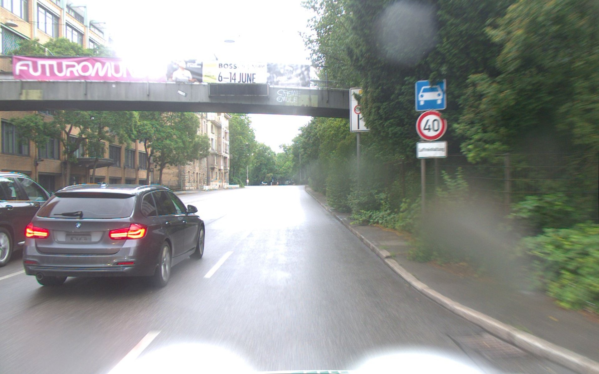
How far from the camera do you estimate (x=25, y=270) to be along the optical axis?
589 centimetres

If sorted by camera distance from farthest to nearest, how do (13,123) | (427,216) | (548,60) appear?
1. (13,123)
2. (427,216)
3. (548,60)

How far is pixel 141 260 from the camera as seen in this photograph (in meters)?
6.13

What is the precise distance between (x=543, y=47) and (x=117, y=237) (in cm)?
748

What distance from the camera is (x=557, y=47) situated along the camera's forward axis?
27.6 ft

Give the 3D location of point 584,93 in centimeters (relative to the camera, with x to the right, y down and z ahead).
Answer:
(480, -148, 862)

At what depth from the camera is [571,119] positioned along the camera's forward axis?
929 centimetres

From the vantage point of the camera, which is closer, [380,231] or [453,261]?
[453,261]

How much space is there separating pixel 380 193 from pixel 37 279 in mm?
13032

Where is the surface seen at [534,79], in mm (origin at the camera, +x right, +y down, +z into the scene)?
(4303, -1862, 9414)

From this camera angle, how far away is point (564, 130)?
774 centimetres

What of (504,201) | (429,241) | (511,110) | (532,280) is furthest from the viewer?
(504,201)

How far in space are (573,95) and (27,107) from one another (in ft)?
68.9

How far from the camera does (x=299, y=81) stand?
70.7ft

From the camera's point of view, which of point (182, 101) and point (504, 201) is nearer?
point (504, 201)

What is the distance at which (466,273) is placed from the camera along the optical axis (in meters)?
8.20

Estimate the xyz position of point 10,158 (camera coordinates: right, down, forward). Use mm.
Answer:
(-26207, -2178, 44883)

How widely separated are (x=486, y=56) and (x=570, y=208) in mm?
3303

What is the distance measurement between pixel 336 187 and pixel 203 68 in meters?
8.03

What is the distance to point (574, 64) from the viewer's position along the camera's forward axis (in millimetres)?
8441

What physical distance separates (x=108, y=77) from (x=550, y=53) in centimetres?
1725

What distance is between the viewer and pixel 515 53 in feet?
26.8

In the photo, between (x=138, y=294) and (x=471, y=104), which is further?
(x=471, y=104)
